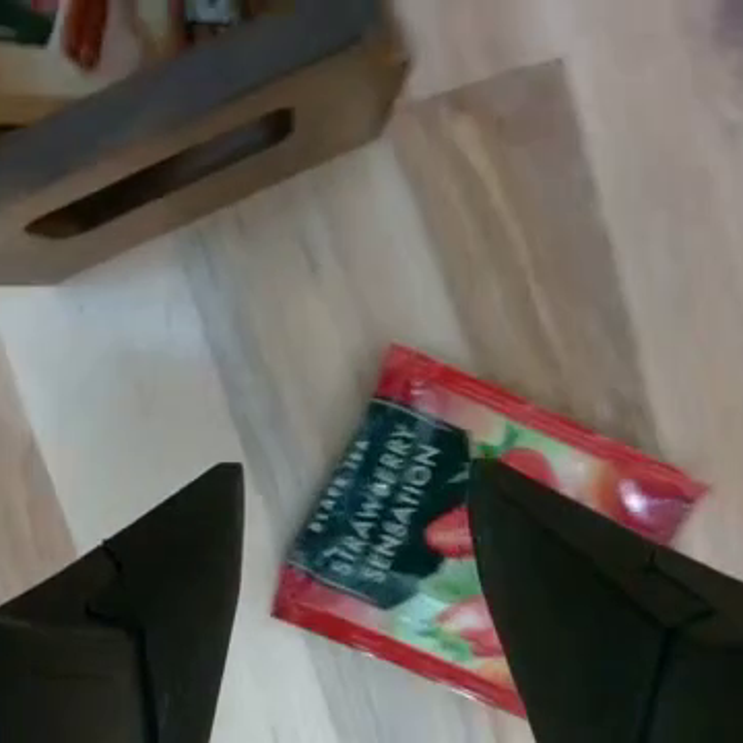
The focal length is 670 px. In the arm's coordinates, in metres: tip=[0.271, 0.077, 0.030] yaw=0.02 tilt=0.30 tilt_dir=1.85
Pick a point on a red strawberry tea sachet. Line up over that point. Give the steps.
Red strawberry tea sachet: at (380, 591)
Spot straight below the gripper: (360, 457)
Gap right in the picture ~ 0.004 m
Gap up in the picture ~ -0.029 m
Picture right, in the arm's axes = (cos(yaw), sin(yaw)) = (cos(0.02), sin(0.02)) = (1.000, 0.020)
Picture up, in the arm's axes = (-sin(yaw), cos(yaw)) = (-0.020, 1.000)
Move = gap right * picture right + gap up * picture up = 0.004 * (1.000, 0.020) + (-0.029) * (-0.020, 1.000) = (0.005, -0.029) m
Goal = tip + move = (0.271, 0.077) + (0.005, -0.029) = (0.276, 0.048) m
Distance to move = sqrt(0.005**2 + (-0.029)**2) = 0.029 m
Already lined up (within 0.02 m)? 0.029 >= 0.02, so no
